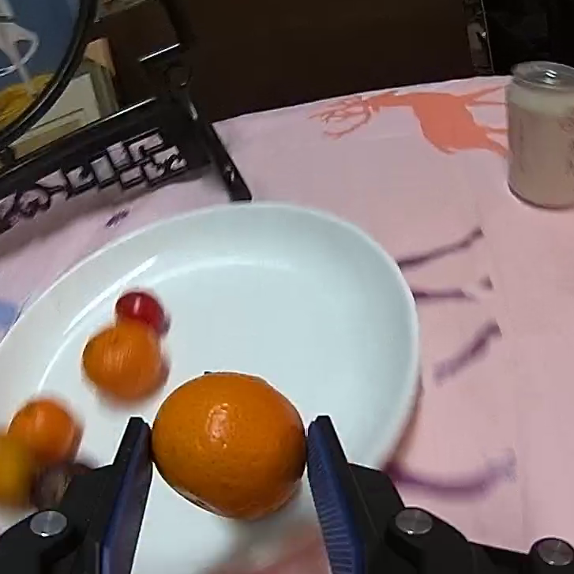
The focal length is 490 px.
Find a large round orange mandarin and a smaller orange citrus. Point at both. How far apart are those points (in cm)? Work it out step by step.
Large round orange mandarin: at (229, 439), depth ≈ 10.8 cm
Smaller orange citrus: at (44, 425), depth ≈ 23.6 cm
Offset across the image ≈ 10.3 cm
Depth offset = 23.6 - 10.8 = 12.8 cm
Distance = √(offset across the image² + depth offset²) = √(10.3² + 12.8²) = 16.4 cm
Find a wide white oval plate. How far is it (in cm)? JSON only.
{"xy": [286, 296], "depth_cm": 28.9}
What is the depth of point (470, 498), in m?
0.174
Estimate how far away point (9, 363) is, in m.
0.295
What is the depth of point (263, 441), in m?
0.110
